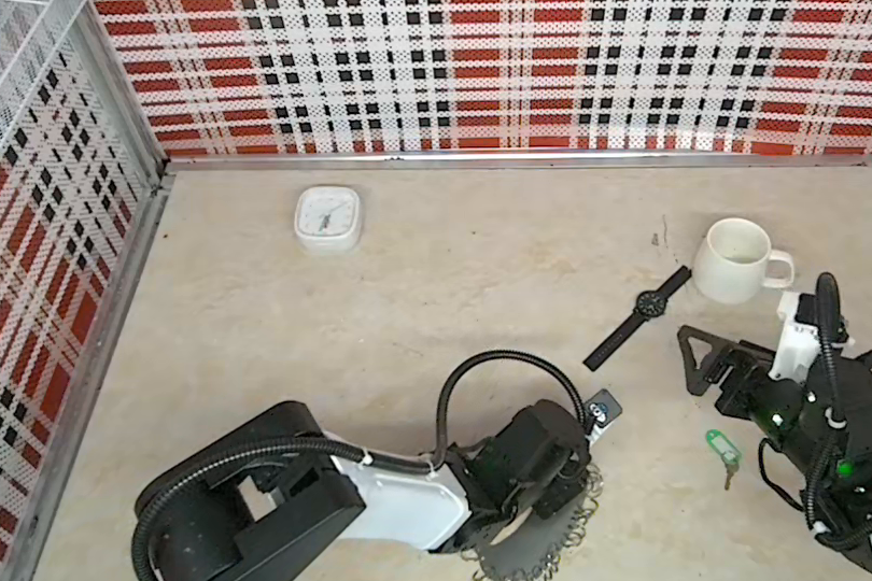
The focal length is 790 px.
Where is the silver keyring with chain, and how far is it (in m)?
(514, 571), 0.838 m
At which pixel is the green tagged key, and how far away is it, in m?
(725, 449), 0.931 m
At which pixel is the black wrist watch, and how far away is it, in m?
(649, 305), 1.065 m
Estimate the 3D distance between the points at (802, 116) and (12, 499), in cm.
120.3
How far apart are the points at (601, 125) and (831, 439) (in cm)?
72.0
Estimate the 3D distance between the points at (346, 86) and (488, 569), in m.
0.72
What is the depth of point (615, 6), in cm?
109.8
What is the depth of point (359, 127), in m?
1.27
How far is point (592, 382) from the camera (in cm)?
99.8
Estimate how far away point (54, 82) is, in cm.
103.6
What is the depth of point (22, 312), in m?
0.95
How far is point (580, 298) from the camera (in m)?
1.09
